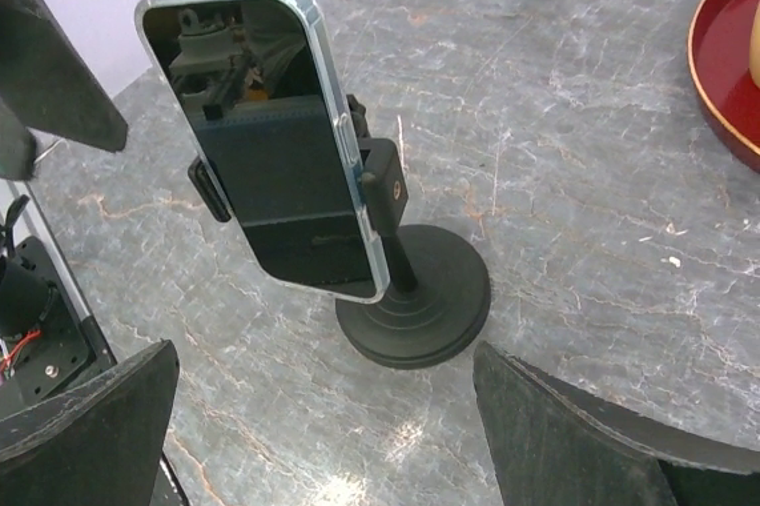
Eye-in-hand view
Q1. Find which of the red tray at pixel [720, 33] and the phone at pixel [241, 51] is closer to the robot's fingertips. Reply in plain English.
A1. The phone — that one's closer.

